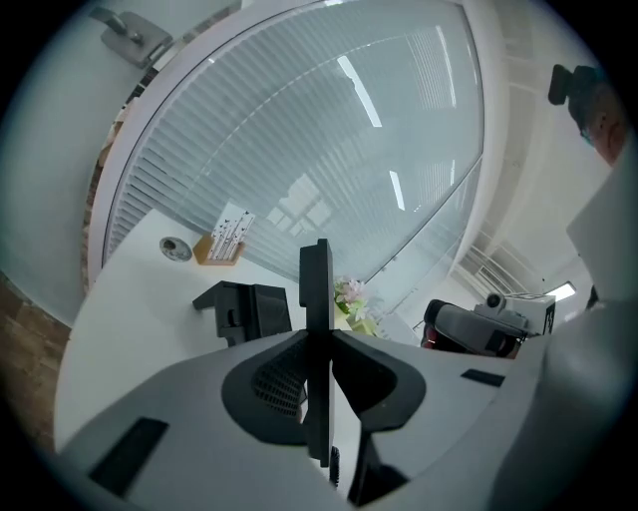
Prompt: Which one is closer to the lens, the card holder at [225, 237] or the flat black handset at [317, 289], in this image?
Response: flat black handset

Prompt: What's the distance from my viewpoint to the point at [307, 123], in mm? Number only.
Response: 291

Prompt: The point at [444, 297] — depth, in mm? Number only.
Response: 3029

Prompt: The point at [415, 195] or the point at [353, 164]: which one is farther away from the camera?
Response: point at [415, 195]

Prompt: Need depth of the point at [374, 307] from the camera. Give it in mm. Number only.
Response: 1319

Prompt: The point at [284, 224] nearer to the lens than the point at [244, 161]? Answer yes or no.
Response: No.

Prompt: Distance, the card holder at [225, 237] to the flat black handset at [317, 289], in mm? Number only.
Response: 274

